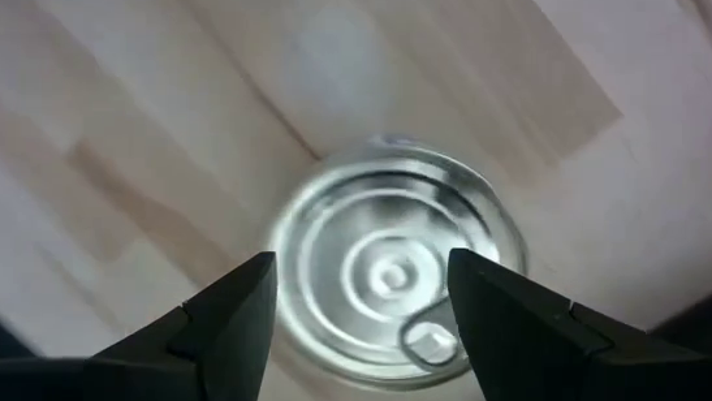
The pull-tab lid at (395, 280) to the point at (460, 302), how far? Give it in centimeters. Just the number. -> 7.0
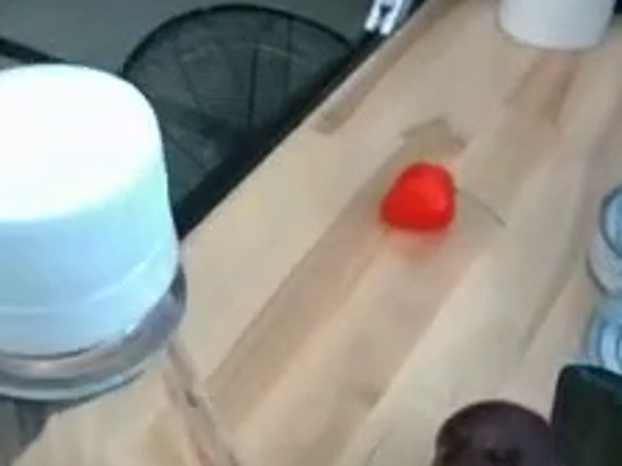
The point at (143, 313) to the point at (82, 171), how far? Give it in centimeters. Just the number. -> 2.0
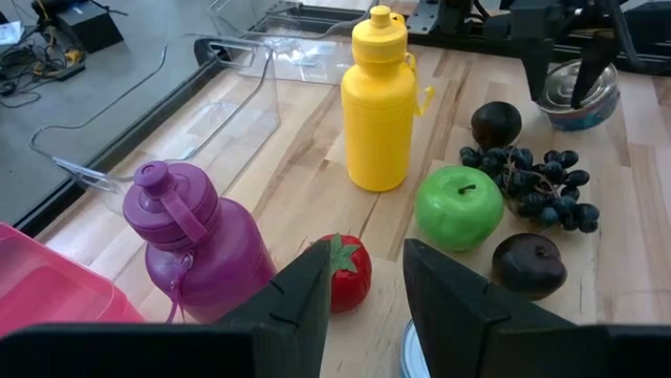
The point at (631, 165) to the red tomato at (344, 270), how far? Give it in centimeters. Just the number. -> 38.2
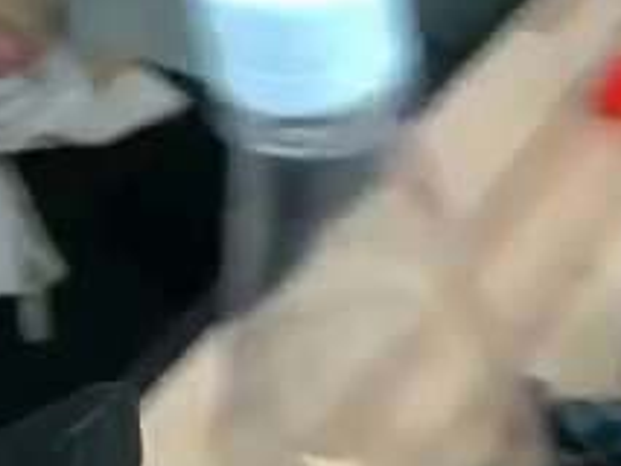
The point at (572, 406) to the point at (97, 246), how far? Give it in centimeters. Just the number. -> 51.7
